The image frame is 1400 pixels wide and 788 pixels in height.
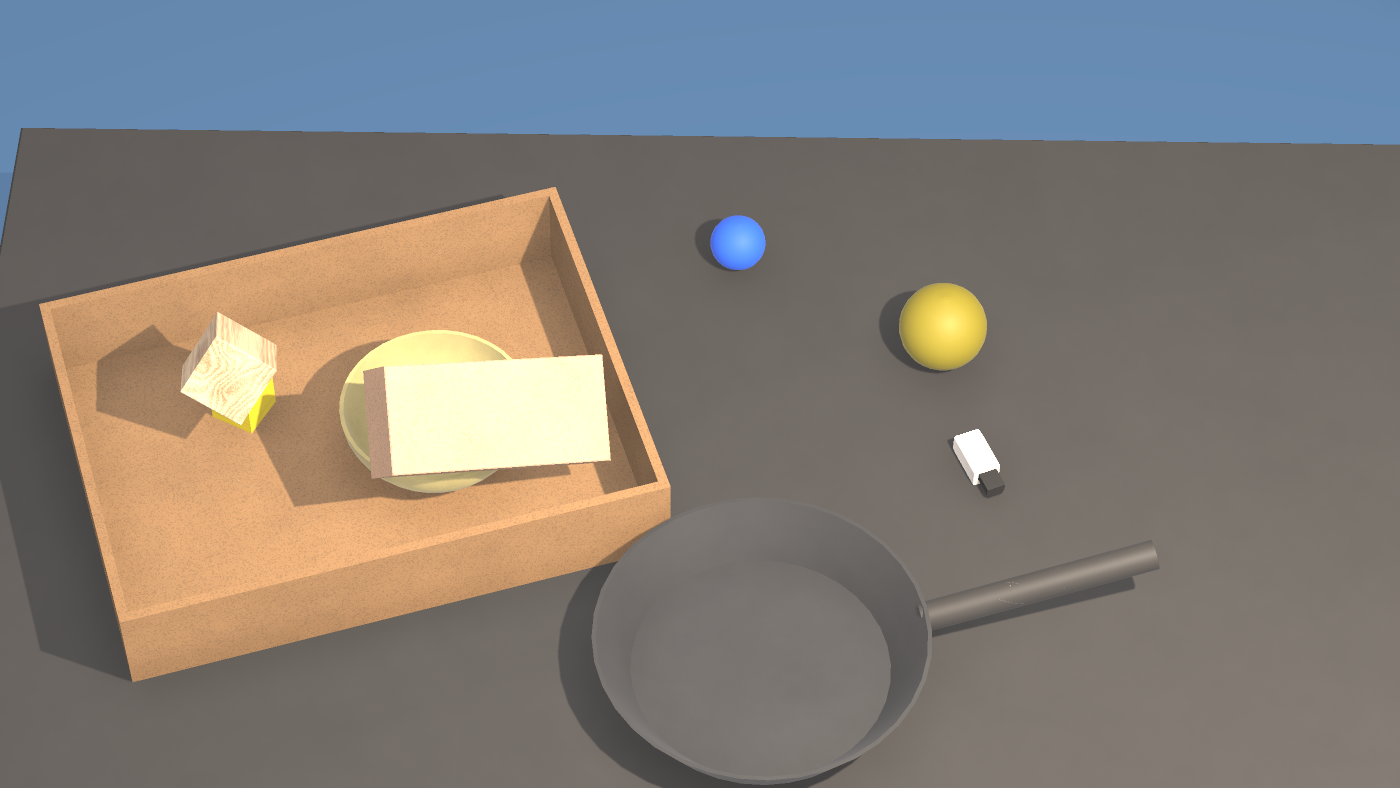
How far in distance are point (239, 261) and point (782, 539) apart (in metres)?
0.464

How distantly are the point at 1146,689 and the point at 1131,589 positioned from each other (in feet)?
0.284

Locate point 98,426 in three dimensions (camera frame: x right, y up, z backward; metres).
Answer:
(-0.452, -0.024, -2.561)

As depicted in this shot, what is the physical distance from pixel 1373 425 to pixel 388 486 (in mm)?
743

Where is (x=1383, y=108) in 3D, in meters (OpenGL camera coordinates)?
(0.797, 0.333, -3.975)

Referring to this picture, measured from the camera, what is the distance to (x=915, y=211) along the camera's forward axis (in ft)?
8.875

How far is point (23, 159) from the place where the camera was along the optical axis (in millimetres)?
2730

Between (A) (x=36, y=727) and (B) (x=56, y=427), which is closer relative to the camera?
(A) (x=36, y=727)

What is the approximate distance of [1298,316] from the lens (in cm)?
264.2

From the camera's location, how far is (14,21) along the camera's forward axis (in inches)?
159.11

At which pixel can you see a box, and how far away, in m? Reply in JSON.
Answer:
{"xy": [486, 415], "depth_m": 2.434}

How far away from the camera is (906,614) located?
95.68 inches

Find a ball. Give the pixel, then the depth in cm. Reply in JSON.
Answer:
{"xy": [943, 326], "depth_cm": 255.6}

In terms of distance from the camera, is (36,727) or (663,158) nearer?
(36,727)

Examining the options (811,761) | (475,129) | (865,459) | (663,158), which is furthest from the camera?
(475,129)

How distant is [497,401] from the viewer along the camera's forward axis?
2439 mm

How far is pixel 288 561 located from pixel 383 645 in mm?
102

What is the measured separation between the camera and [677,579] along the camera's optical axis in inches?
97.42

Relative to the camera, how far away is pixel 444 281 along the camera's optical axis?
8.700 ft
